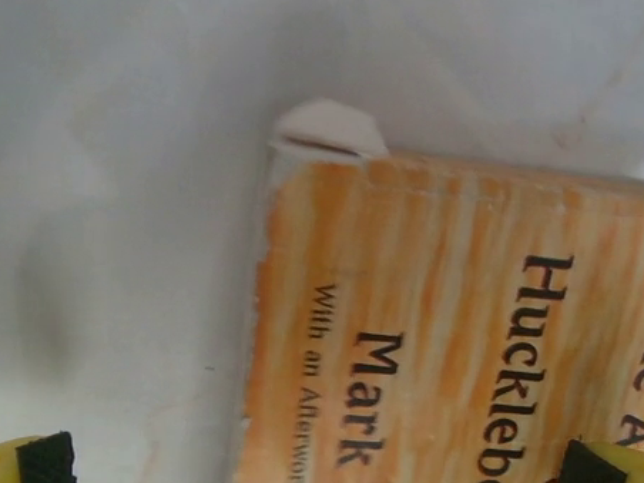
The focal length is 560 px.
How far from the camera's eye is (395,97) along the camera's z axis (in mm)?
95

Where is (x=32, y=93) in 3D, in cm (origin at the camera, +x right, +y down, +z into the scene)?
(-4.6, -2.4, 8.9)

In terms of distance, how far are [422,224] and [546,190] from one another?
0.063 ft

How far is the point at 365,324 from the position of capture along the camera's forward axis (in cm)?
8.4

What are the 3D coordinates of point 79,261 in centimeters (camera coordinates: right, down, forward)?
(-4.3, 0.4, 9.7)

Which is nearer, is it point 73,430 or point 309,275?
point 309,275

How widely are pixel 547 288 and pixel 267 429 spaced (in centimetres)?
4.9

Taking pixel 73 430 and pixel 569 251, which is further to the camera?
pixel 73 430

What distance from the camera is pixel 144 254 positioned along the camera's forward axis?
98 mm

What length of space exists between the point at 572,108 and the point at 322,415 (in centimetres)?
6.8

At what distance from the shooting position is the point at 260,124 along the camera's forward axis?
0.309 ft

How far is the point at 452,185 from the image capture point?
0.081m

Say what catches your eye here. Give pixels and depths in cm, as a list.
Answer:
- orange paperback [455, 381]: 8.9 cm

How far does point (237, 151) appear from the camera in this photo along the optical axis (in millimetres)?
95

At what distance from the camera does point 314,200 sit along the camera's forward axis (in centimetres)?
7.9

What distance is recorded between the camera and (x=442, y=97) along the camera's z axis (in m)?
0.096
